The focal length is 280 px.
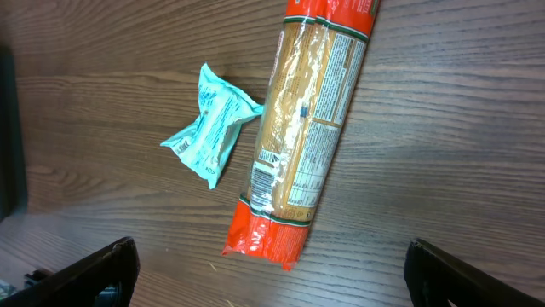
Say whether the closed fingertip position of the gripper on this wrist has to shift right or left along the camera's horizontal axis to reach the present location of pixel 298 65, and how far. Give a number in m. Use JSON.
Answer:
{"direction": "right", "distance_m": 0.025}

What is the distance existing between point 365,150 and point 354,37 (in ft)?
0.342

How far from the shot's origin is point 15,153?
524mm

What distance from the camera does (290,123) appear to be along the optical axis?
0.250m

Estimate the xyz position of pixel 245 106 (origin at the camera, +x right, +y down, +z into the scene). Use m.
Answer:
(-0.026, -0.049, 0.294)

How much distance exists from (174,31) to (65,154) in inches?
11.82

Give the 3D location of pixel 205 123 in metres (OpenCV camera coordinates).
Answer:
(-0.070, -0.031, 0.301)

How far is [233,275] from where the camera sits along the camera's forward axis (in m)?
0.341

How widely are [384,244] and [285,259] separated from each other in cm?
9.8

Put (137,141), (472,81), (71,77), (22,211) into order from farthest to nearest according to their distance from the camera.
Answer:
(22,211) → (71,77) → (137,141) → (472,81)

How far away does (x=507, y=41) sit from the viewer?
8.65 inches

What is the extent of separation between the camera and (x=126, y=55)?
398mm

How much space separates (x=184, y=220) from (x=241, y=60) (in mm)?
220

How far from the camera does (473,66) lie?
23.0 centimetres

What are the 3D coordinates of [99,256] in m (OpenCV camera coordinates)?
(-0.048, 0.029, 0.076)

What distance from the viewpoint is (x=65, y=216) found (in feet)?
1.581

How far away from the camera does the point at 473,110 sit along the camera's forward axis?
0.760 feet

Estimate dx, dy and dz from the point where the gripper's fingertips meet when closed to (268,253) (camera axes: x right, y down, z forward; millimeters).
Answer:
(-1, 65, 177)

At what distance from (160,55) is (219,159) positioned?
0.174 meters

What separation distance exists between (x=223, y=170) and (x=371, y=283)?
0.203 meters

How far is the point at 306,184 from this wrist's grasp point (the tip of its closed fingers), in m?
0.168

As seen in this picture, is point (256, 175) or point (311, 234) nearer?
point (256, 175)

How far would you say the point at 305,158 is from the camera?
25.3 cm

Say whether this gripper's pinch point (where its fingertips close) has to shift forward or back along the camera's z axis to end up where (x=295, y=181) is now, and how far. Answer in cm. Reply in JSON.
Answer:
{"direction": "forward", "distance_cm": 16.2}

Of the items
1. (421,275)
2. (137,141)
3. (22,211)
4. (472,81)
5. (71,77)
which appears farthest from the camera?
(22,211)

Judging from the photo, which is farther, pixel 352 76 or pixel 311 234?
pixel 311 234
